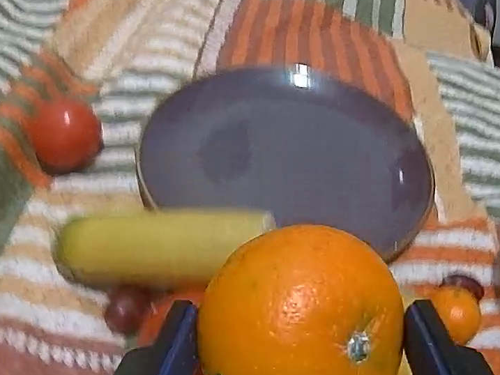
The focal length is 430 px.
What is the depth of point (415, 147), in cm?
29.9
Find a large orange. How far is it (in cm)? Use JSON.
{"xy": [302, 314], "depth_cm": 9.8}
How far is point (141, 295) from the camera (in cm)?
19.0
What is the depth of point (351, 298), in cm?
10.2
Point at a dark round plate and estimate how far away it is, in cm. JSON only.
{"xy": [294, 144], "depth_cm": 29.8}
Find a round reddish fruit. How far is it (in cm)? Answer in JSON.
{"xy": [65, 132], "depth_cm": 23.4}
